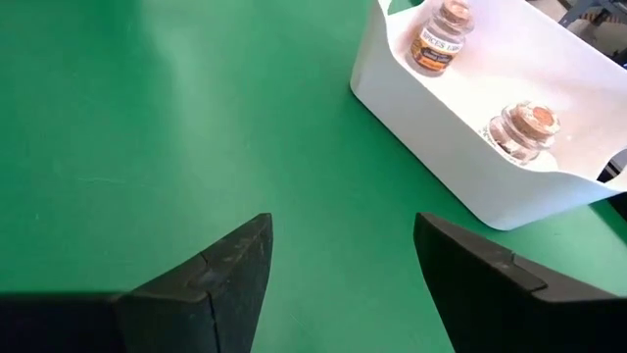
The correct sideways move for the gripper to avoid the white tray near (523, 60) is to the left.
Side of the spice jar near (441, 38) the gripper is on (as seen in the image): left
